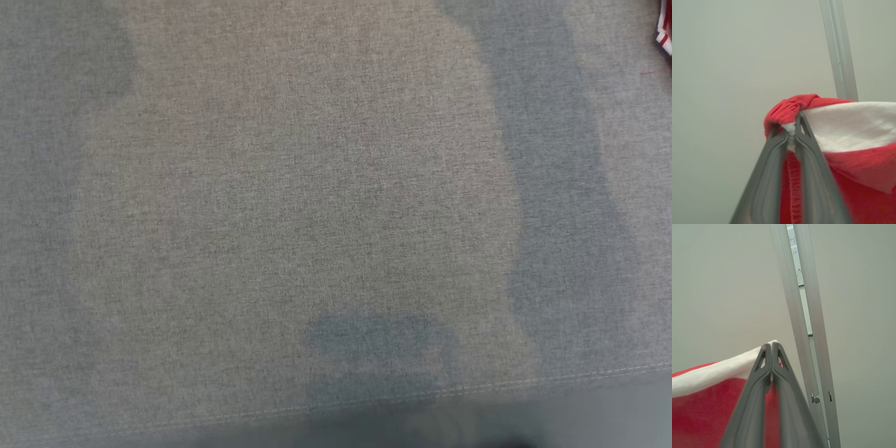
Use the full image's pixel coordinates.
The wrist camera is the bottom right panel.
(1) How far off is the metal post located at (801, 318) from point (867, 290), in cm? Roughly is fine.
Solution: I get 16 cm.
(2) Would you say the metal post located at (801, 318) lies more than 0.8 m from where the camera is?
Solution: No
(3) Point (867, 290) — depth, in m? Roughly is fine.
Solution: That's 0.37 m.
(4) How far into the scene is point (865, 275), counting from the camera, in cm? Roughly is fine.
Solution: 36 cm or so.
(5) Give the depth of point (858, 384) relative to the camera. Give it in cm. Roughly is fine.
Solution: The camera is 45 cm from point (858, 384).
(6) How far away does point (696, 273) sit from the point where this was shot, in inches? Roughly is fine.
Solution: Its depth is about 15 in.
